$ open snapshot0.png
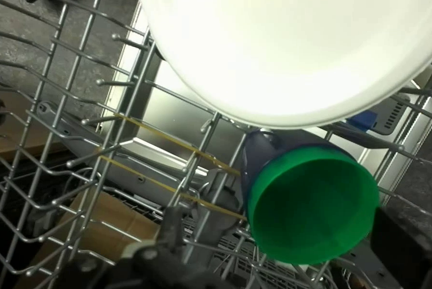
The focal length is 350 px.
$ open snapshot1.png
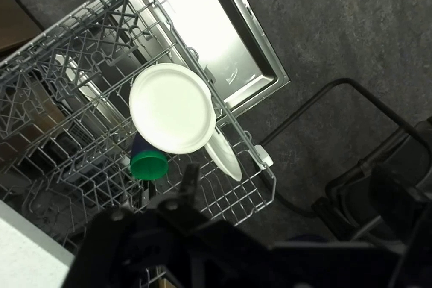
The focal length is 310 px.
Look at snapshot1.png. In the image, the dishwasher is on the left.
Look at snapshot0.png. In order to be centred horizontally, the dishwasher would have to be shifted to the left.
